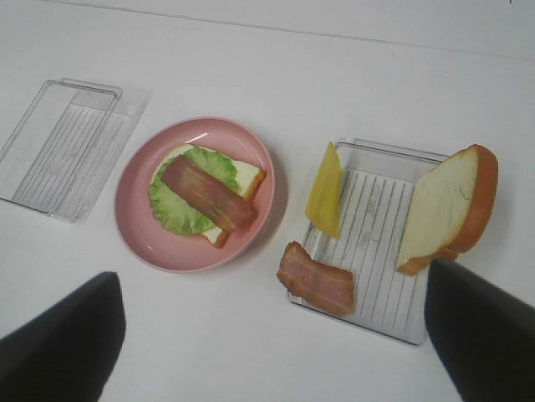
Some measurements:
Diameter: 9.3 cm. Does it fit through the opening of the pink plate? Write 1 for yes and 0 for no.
1
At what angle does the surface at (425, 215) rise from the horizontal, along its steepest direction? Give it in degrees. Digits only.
71
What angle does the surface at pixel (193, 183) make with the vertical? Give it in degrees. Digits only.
88
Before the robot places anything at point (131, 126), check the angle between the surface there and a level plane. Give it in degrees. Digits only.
0
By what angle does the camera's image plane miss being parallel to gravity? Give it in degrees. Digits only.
64
